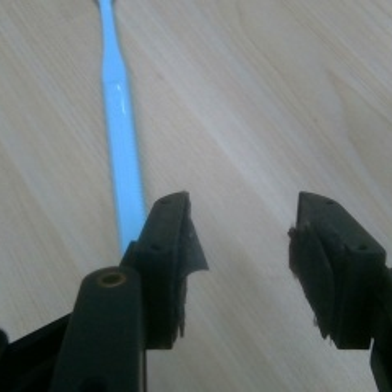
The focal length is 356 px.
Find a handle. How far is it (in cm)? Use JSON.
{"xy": [121, 139], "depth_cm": 15.8}
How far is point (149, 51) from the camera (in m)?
0.181
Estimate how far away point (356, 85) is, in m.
0.178
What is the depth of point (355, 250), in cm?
7.0
